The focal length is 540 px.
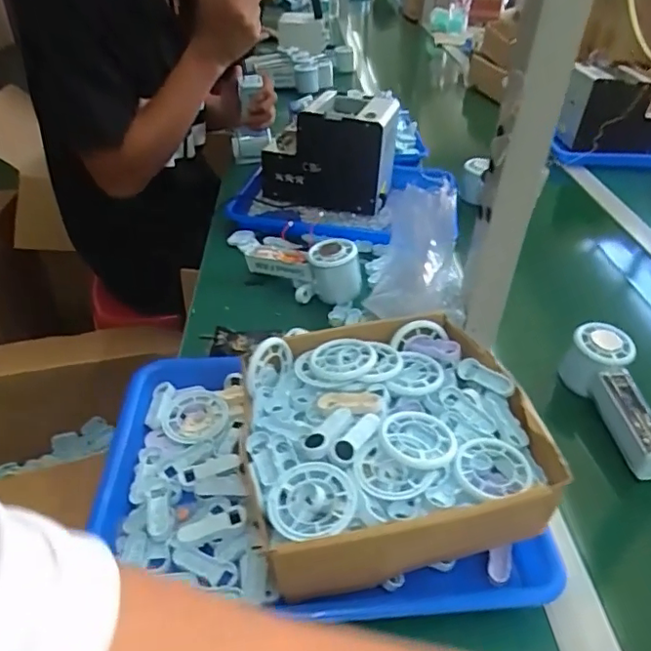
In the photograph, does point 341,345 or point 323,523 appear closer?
point 323,523

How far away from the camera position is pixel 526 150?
43.9 centimetres

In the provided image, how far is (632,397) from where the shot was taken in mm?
493

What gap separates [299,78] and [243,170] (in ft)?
1.436

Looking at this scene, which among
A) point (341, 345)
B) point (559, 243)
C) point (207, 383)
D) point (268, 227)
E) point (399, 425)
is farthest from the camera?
point (559, 243)

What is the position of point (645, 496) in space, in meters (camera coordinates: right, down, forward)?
(0.490, 0.261, 0.814)

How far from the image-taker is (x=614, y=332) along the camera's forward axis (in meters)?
0.528

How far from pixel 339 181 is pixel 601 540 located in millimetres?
730

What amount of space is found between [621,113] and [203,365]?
2.941 ft

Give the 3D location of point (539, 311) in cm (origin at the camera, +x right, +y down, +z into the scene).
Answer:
(54.5, -3.5, 135.8)

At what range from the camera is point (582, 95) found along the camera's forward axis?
3.194ft

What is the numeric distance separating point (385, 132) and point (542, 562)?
586mm

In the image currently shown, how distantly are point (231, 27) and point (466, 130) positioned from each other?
3.095 feet

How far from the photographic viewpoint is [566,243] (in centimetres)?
126.2

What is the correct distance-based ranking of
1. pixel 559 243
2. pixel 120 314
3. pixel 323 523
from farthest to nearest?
pixel 559 243, pixel 120 314, pixel 323 523

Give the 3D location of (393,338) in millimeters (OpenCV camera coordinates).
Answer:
(62, 11, 488)

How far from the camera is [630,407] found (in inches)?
19.23

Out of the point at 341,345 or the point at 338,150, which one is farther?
the point at 338,150

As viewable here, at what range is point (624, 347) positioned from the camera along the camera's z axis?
0.518 m

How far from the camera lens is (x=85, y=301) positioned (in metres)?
1.569

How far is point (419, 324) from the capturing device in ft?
1.582

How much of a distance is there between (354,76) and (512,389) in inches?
50.59

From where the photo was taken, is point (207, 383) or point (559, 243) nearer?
point (207, 383)
